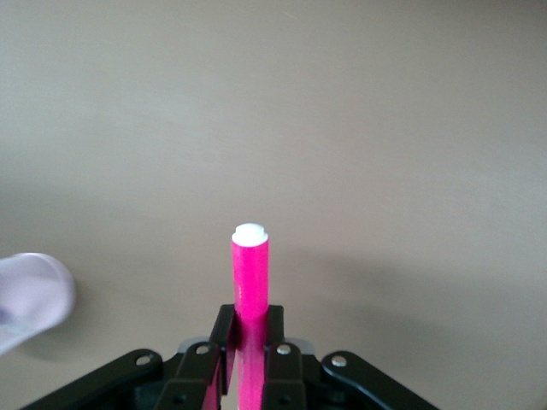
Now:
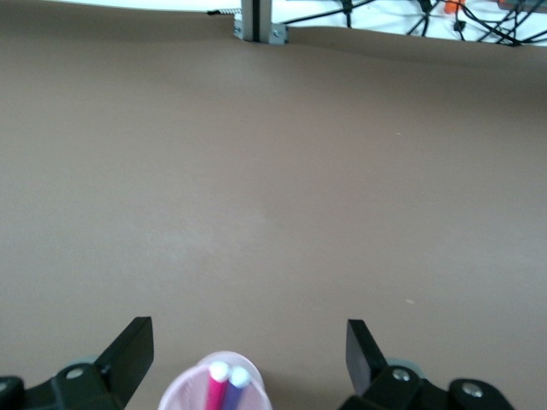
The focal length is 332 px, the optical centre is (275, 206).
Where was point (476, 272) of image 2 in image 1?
[329, 218]
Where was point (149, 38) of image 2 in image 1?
out of view
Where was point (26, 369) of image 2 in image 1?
out of view
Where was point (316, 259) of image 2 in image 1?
[135, 171]
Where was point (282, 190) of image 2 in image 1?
[109, 78]
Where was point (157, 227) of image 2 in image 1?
out of view
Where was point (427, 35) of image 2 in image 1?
out of view
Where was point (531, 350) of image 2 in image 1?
[362, 317]
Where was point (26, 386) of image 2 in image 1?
on the gripper
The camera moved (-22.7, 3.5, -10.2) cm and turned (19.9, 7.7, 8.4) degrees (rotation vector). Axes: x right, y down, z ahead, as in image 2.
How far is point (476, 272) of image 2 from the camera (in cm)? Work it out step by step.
Match in image 1: (329, 218)
Lens distortion: small
Corrected for the turn = (329, 218) rotated by (-19.9, -7.7, -8.4) degrees = (296, 333)
Disparity in x = 296 - 476 = -180 px
Pixels from centre = 296 - 275 = 21 px
Depth = (focal length * move right - pixels from centre * move ahead) / disparity = (332 * (-22.7) - 21 * (-10.2)) / (-180) = (-7536.4 - (-214.2)) / (-180) = -7322.2 / (-180) = 40.7 cm
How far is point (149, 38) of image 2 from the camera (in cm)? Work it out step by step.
Match in image 1: out of view, so can't triangulate
Depth by eye ≈ 48.6 cm
